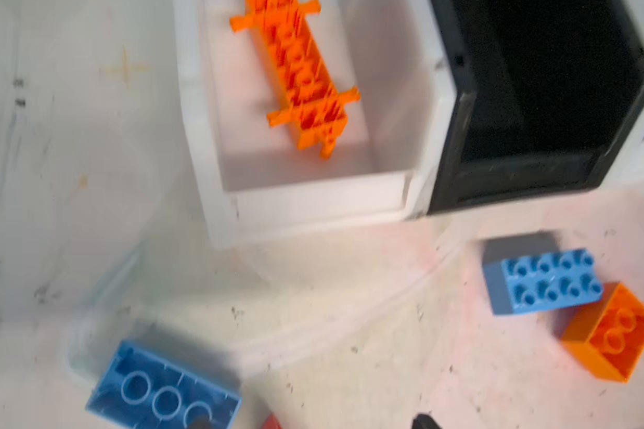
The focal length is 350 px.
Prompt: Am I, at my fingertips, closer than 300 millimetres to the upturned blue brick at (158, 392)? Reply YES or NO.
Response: YES

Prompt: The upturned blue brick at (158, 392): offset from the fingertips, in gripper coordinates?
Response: left by 72 millimetres, down by 53 millimetres and forward by 52 millimetres

